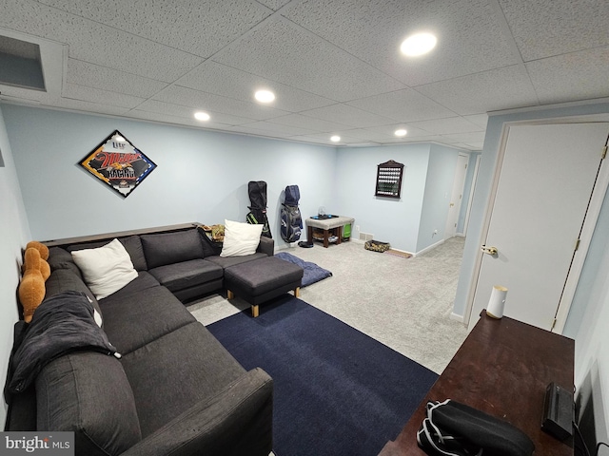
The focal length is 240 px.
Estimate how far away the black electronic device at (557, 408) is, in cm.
91.0
